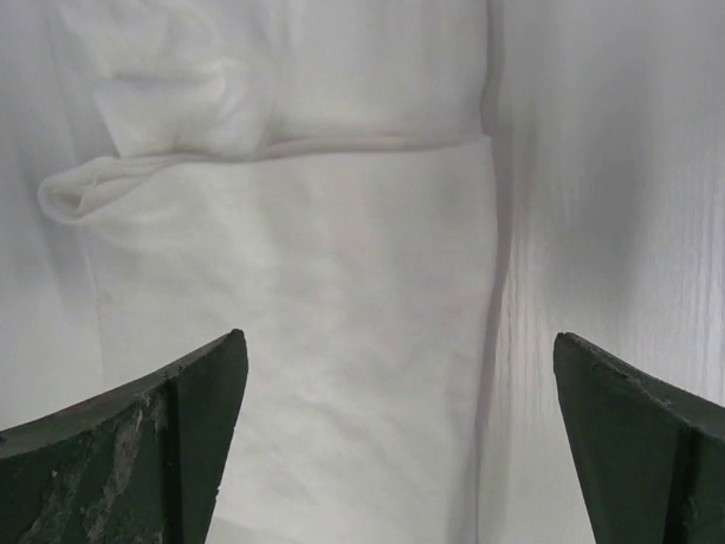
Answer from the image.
Query: Looking at this photo, is the spot at <544, 513> or the spot at <590, 219> farther from where the picture was taken?
Result: The spot at <544, 513>.
Query: Let me know the depth of the spot at <173, 94>.
Result: ~10.4 inches.
Query: How much distance separates the camera from the spot at <6, 44>?
Result: ~12.4 inches.
Query: I need to know: is the spot at <128, 340> nearer the camera than the spot at <95, 426> is?
Result: No.
